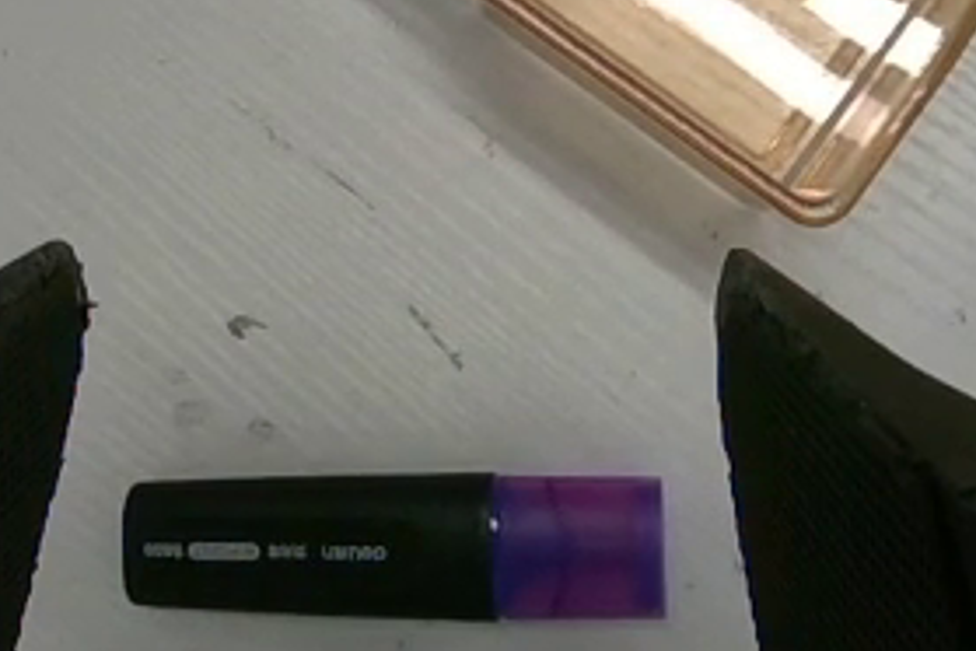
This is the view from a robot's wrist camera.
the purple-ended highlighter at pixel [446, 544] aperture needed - 1 in
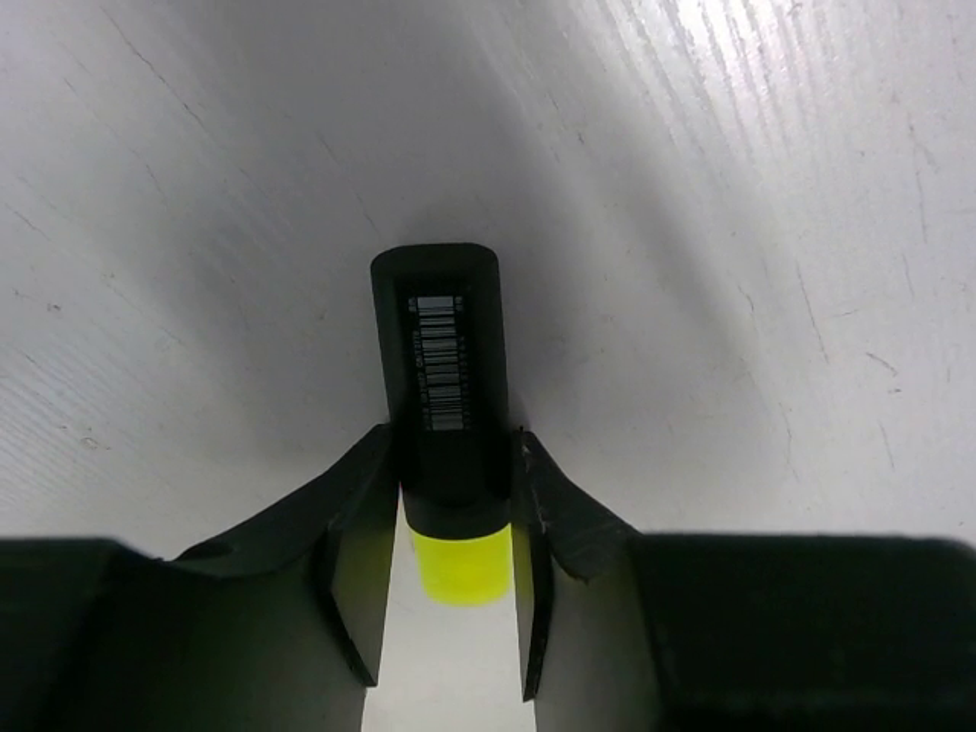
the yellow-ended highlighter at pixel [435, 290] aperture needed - 1 in
